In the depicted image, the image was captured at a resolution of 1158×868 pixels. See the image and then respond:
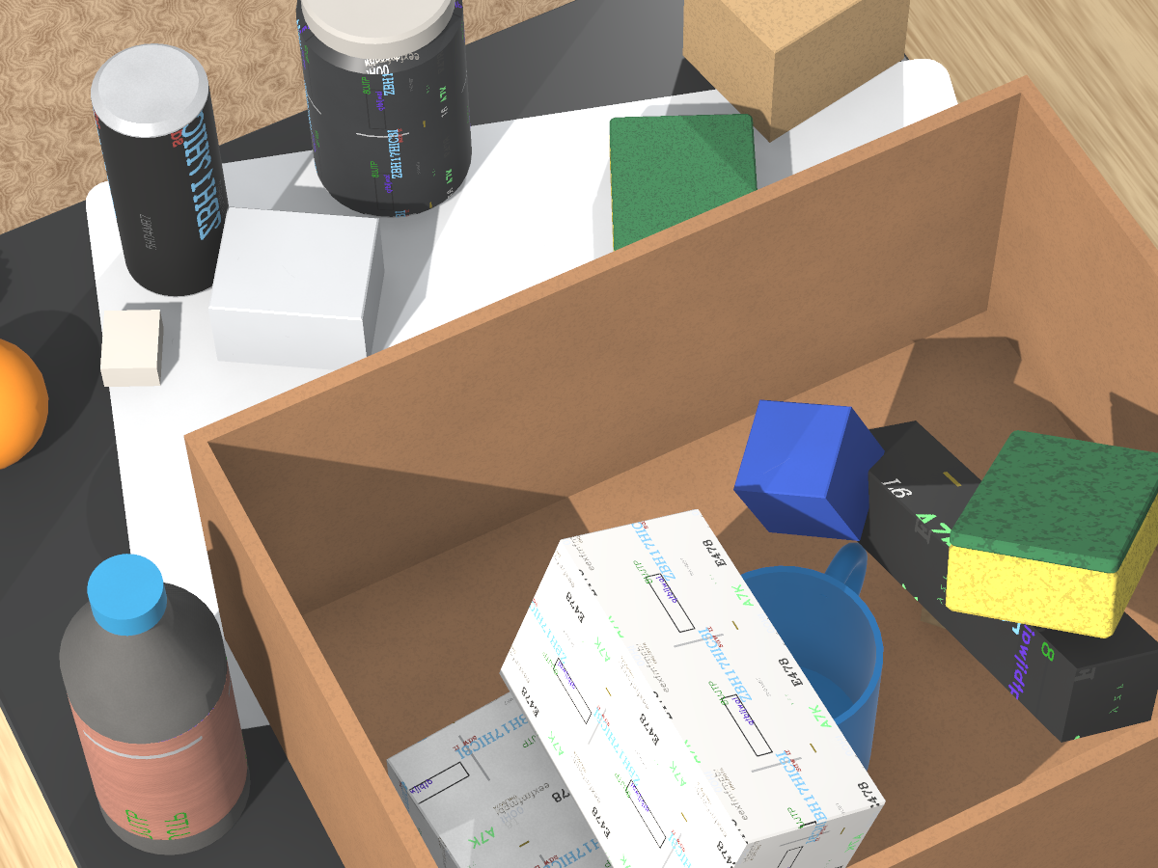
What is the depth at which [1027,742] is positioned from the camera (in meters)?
1.513

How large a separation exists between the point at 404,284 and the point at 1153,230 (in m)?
0.924

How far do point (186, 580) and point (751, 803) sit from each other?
35.8 cm

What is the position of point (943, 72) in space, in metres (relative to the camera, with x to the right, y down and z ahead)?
(0.181, -0.180, 1.716)

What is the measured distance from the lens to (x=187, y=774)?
4.708 feet

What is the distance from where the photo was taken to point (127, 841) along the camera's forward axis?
1.493 metres

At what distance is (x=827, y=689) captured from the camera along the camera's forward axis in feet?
4.999

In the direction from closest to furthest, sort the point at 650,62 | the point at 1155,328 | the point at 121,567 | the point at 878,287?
the point at 121,567 → the point at 1155,328 → the point at 878,287 → the point at 650,62

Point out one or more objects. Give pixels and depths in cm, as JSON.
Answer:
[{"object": "box", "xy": [682, 709], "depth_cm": 133.5}]

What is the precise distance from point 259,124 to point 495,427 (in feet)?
2.351

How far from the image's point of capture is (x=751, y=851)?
1.307 metres

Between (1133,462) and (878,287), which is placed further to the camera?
(878,287)

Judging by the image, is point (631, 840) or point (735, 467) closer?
point (631, 840)

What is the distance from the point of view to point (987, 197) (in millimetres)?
1552

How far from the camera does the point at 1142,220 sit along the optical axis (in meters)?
2.437

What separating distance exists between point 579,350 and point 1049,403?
0.251 meters

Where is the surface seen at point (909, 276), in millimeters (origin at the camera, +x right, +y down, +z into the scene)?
(151, -72, 1574)

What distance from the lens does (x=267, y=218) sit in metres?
1.617
